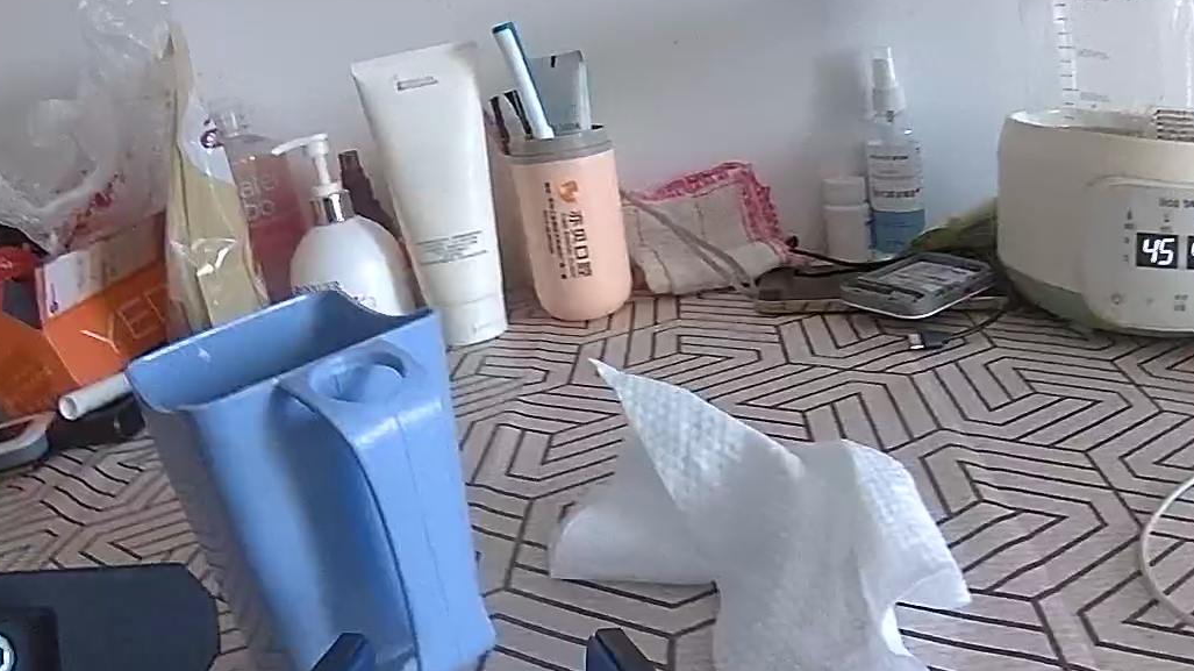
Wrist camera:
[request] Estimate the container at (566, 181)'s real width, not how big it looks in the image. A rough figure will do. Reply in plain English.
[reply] About 60 millimeters across.
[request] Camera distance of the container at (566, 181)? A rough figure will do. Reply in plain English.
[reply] That's 481 millimeters.
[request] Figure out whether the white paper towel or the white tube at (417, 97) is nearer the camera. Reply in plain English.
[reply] The nearer one is the white paper towel.
